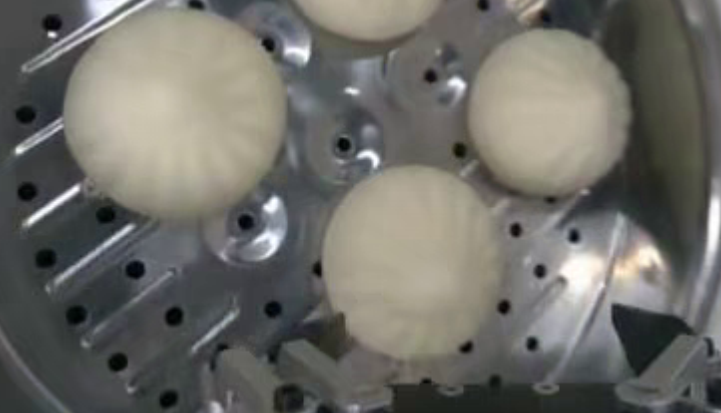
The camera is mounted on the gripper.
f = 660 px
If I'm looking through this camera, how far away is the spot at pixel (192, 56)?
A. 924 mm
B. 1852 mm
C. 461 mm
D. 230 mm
D. 230 mm
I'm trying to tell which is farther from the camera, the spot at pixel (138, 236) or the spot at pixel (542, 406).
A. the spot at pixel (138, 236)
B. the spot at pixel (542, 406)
A. the spot at pixel (138, 236)
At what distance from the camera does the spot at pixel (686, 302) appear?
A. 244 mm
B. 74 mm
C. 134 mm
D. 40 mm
A. 244 mm
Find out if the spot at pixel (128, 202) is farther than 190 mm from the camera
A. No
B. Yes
B. Yes
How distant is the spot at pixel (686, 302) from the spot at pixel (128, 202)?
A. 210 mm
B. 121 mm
A. 210 mm
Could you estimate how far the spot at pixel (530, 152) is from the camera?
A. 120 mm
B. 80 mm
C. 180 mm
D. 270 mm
D. 270 mm
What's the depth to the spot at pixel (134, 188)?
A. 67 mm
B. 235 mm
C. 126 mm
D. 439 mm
B. 235 mm
